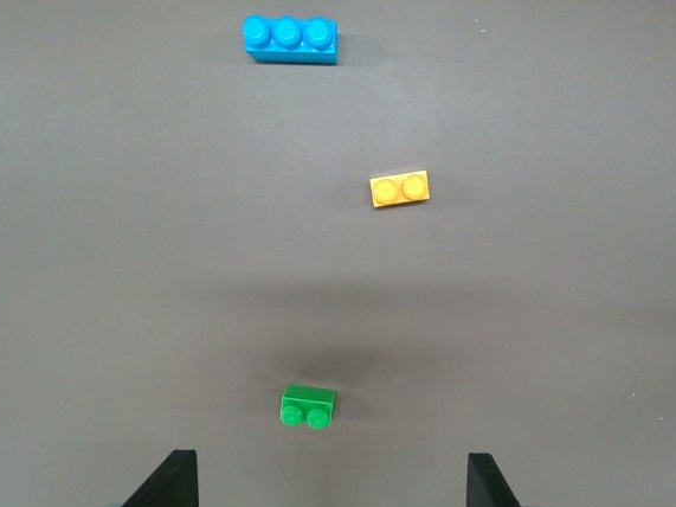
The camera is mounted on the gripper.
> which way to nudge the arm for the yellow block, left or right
Right.
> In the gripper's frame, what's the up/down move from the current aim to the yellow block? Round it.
14 cm up.
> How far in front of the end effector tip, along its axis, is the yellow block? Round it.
36 cm.
